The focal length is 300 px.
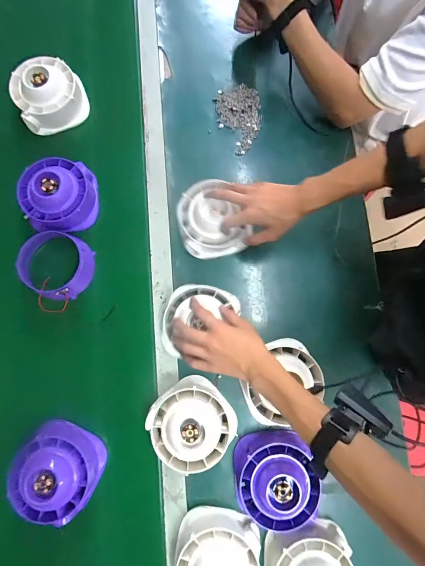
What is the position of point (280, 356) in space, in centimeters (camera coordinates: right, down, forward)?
(11.6, 12.6, 51.7)

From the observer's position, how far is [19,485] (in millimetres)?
473

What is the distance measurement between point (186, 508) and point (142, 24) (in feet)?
3.202

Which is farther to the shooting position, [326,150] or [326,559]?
[326,150]

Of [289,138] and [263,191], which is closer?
[263,191]

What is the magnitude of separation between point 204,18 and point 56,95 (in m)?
0.386

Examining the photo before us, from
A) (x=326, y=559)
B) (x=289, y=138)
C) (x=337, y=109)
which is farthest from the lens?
(x=289, y=138)

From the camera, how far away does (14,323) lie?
74.2 cm

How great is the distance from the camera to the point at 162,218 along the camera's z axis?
0.599 meters

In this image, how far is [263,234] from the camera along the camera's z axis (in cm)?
50.8

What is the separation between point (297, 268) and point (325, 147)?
271 mm

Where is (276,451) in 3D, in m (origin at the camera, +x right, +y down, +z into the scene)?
(0.104, 0.273, 0.487)

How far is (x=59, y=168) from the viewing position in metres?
0.561

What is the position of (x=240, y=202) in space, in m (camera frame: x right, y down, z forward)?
(0.046, -0.132, 0.493)

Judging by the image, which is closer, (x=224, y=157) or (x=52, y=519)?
(x=52, y=519)

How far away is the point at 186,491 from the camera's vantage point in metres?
0.515

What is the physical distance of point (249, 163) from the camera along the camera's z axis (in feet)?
2.062

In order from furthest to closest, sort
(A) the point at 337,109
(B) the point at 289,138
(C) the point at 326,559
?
(B) the point at 289,138 → (A) the point at 337,109 → (C) the point at 326,559

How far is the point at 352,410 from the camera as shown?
379 millimetres

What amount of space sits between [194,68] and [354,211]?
0.468 m

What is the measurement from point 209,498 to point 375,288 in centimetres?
46.8

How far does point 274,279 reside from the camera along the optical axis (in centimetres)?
57.9

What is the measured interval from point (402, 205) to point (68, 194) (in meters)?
0.545
